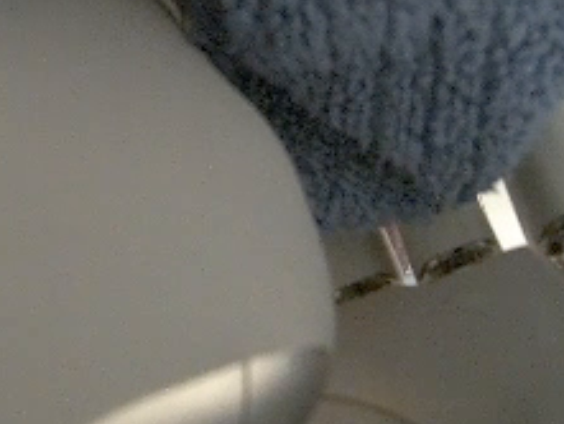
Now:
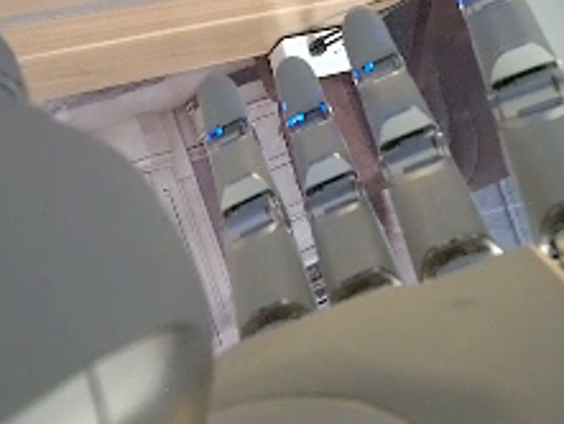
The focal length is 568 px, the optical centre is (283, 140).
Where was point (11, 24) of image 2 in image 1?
hidden
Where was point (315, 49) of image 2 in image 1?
hidden
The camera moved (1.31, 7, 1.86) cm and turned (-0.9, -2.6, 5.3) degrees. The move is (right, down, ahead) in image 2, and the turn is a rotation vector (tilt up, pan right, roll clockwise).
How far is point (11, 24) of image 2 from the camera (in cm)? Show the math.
In image 1: hidden, so can't triangulate
Depth ≈ 46.1 cm
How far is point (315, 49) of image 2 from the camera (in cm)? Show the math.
In image 1: hidden, so can't triangulate
Depth ≈ 76.3 cm
